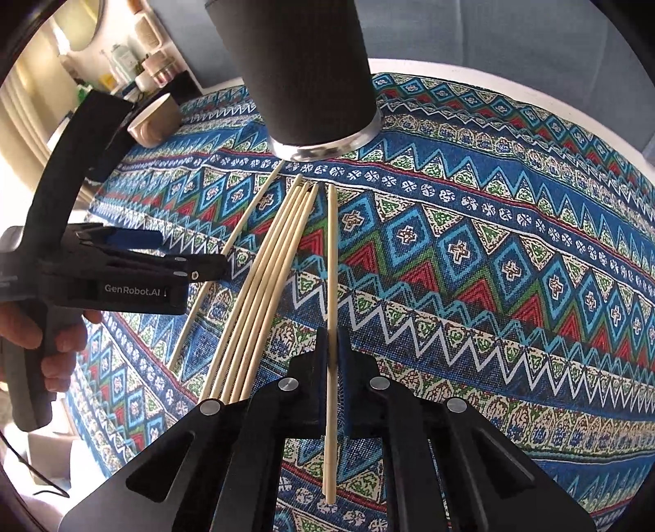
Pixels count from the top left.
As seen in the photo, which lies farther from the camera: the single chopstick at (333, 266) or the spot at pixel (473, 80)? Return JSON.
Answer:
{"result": "spot at pixel (473, 80)"}
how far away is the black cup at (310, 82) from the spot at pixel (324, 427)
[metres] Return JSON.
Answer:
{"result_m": 0.193}
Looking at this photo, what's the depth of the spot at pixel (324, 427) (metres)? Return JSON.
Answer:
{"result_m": 0.067}
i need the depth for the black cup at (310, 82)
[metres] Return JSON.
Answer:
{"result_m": 0.139}
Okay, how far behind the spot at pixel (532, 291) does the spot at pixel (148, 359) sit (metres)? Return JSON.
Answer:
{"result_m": 0.044}
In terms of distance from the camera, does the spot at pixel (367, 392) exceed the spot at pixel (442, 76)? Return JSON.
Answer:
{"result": false}
